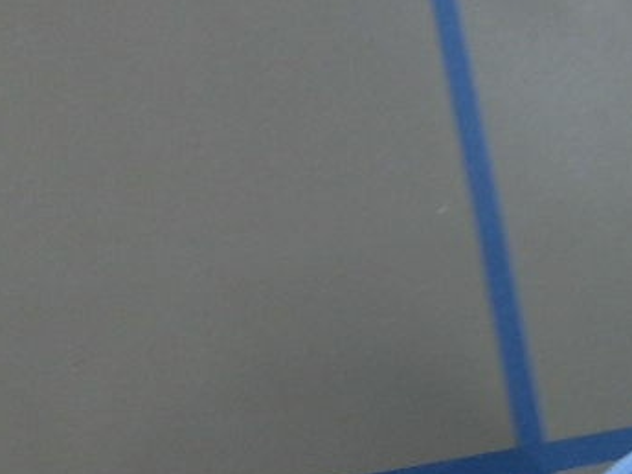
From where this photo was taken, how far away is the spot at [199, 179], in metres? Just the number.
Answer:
0.303
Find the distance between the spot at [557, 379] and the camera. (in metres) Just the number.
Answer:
0.279
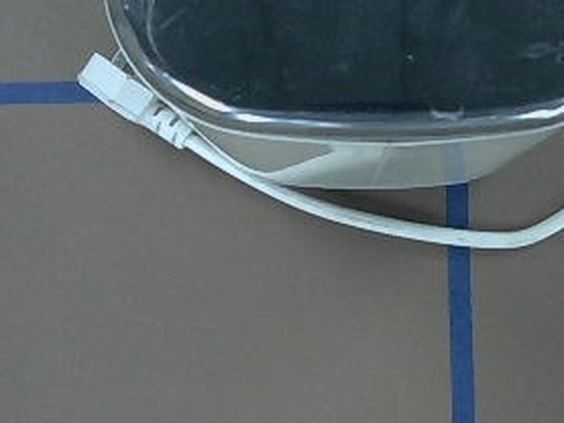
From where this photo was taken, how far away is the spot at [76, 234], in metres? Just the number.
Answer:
0.431
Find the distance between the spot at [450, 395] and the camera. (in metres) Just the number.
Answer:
0.414
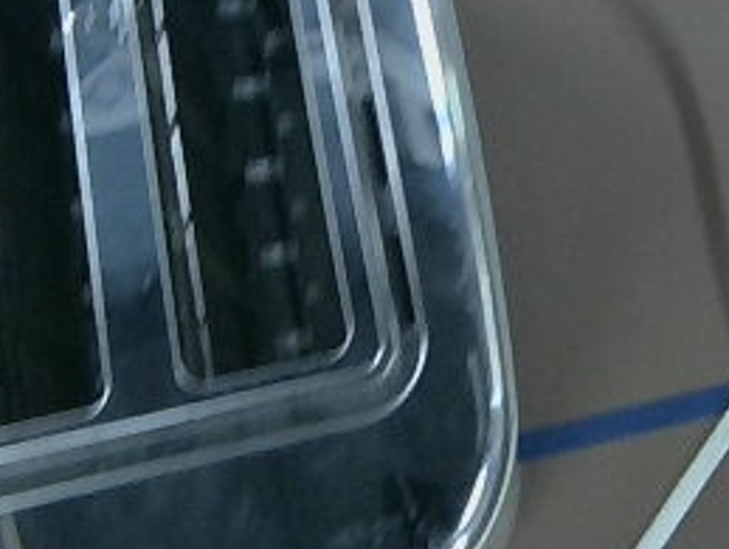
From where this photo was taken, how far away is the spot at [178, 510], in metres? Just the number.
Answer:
0.288
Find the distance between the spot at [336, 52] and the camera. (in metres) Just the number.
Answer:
0.305
